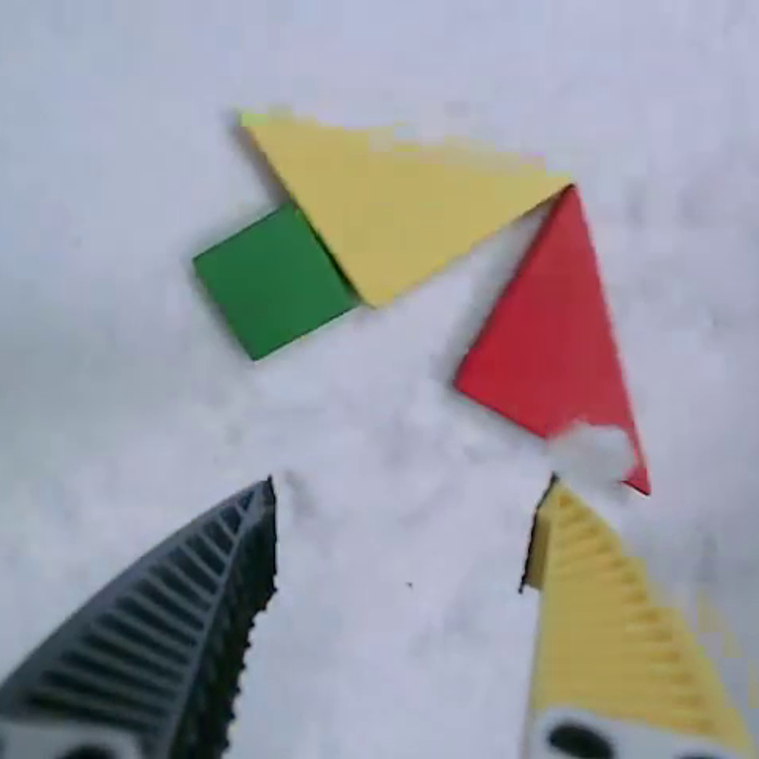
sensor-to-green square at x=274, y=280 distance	206 mm.
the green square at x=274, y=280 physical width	36 mm.
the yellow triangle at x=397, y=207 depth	202 mm.
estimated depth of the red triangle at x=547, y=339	207 mm.
